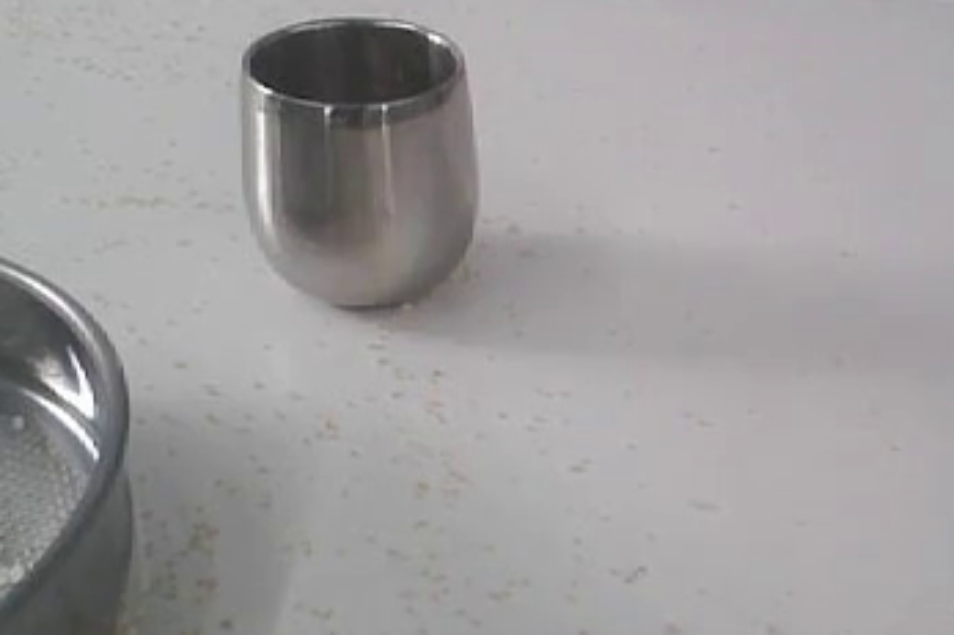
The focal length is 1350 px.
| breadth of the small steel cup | 0.071 meters |
